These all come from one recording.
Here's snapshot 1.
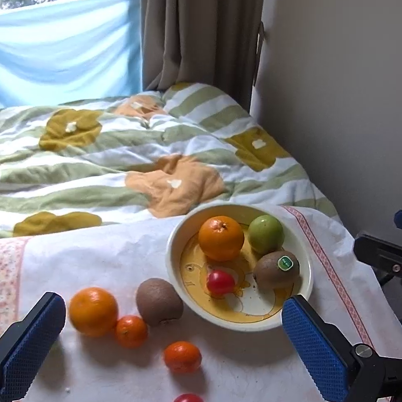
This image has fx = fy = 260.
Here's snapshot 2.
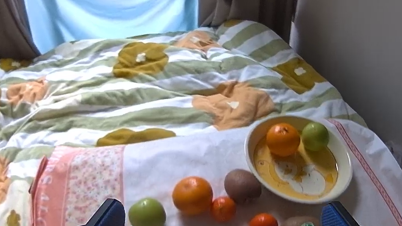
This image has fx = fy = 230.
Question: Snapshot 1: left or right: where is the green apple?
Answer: right

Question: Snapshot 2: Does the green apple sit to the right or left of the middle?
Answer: right

